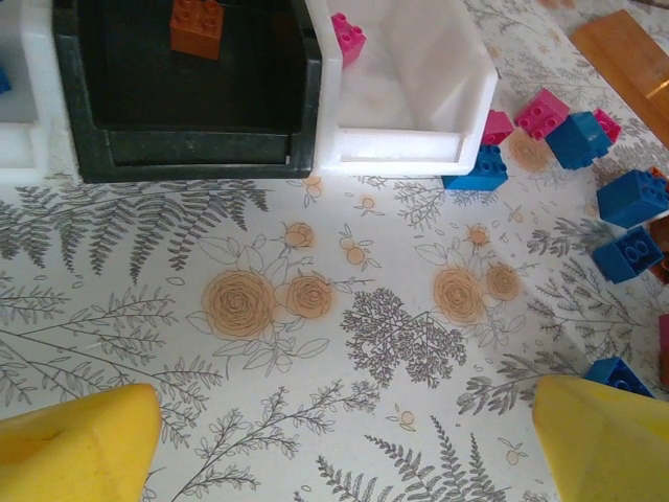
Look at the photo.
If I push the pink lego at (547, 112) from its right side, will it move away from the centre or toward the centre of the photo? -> toward the centre
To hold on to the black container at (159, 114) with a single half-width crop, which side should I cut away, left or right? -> right
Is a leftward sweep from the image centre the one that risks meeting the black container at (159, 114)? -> yes
